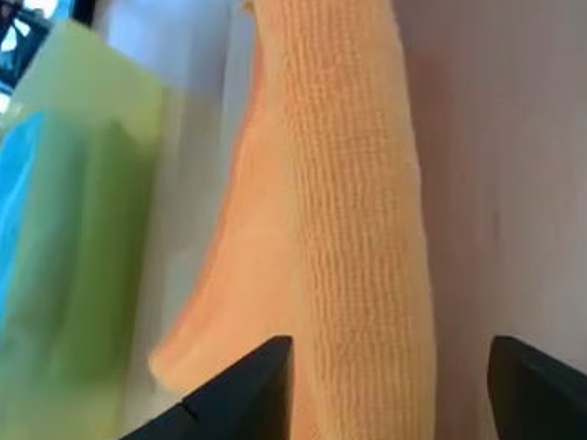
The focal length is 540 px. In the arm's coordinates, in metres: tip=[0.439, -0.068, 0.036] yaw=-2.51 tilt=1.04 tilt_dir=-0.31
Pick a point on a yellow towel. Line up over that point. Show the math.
Yellow towel: pixel (314, 277)
Spot straight below the gripper: (416, 377)
Gap right in the picture ≈ -0.012 m
Gap up in the picture ≈ 0.022 m
Picture right, in the arm's axes = (cos(yaw), sin(yaw)) = (cos(-2.51), sin(-2.51)) = (-0.807, -0.590)
Picture up, in the arm's axes = (-sin(yaw), cos(yaw)) = (0.590, -0.807)
Move = gap right × picture right + gap up × picture up = -0.012 × (-0.807, -0.590) + 0.022 × (0.590, -0.807) = (0.023, -0.011) m
Goal = tip + move = (0.439, -0.068) + (0.023, -0.011) = (0.462, -0.079) m
Distance to move = √(0.023² + (-0.011)²) = 0.025 m
Lined up to begin with (within 0.02 m)? 0.025 ≥ 0.02, so no
